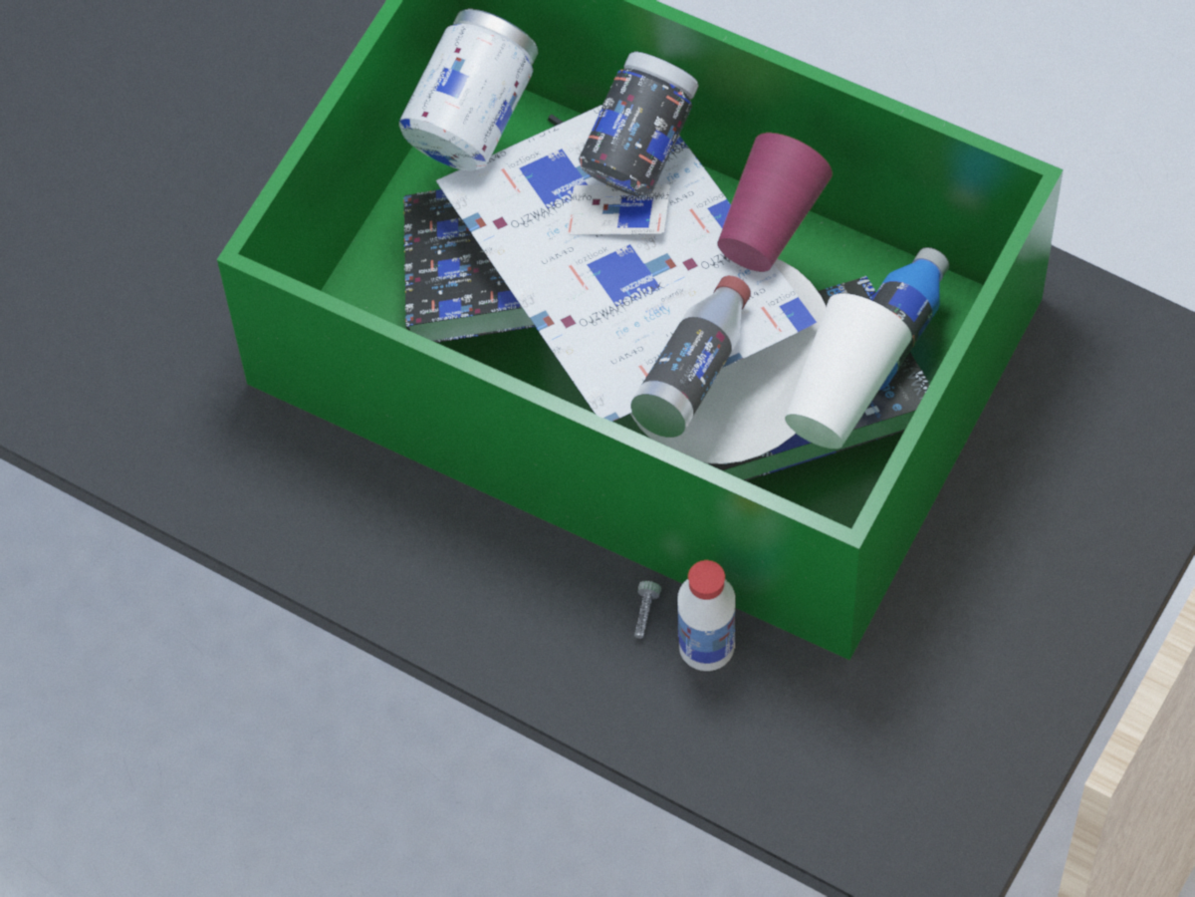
Now find how far the point at (523, 483) is from the jar at (469, 90). No need to be exact.
0.3m

What distance is the point at (55, 809) from the camera at? No need to be exact.
3.8m

Let me know the depth of the cup at (844, 369). No need to be exact.
3.0m

camera to the jar at (469, 90) distance pls
No need to be exact.
3.1m

Find the distance between the point at (1054, 239) and the camera. No need to be exact.
4.1m

The point at (840, 139) is how far from the camera? No need to be exact.
3.1m

camera to the card at (617, 211) distance pls
No need to be exact.
3.1m

